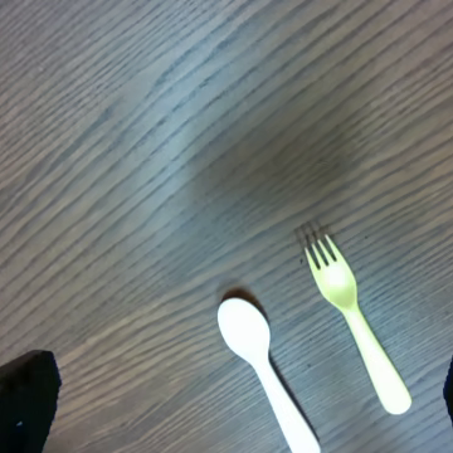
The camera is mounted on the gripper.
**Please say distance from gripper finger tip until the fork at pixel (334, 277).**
19.5 cm.

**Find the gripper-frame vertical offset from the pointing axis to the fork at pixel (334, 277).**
Down 7.8 cm.

